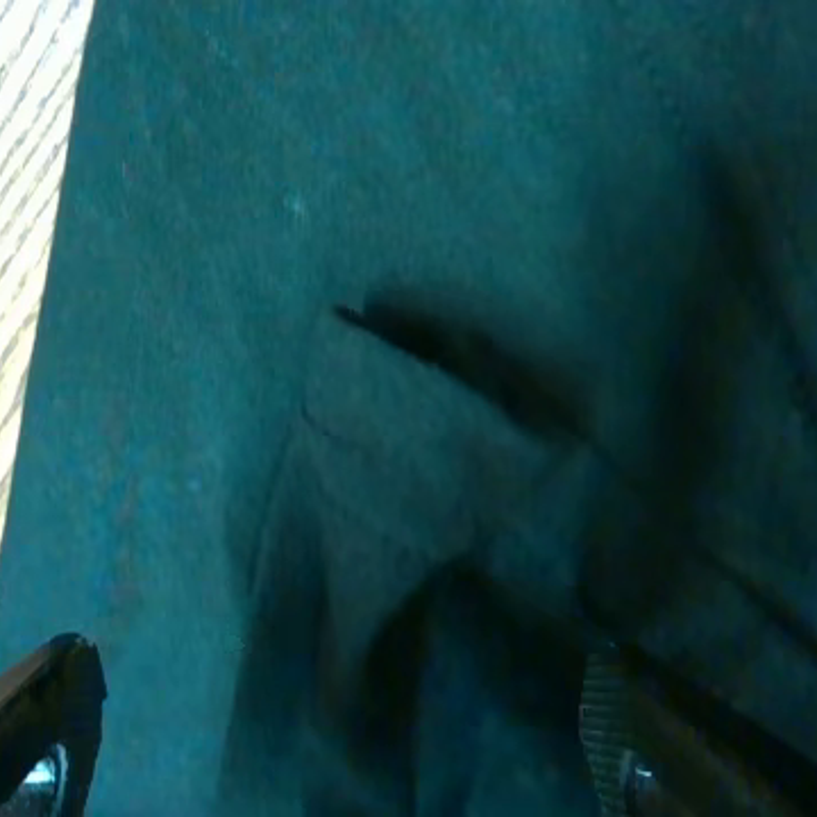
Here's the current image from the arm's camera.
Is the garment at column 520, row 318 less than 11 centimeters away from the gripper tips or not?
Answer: Yes.
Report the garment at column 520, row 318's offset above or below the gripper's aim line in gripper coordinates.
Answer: 3.8 centimeters up.
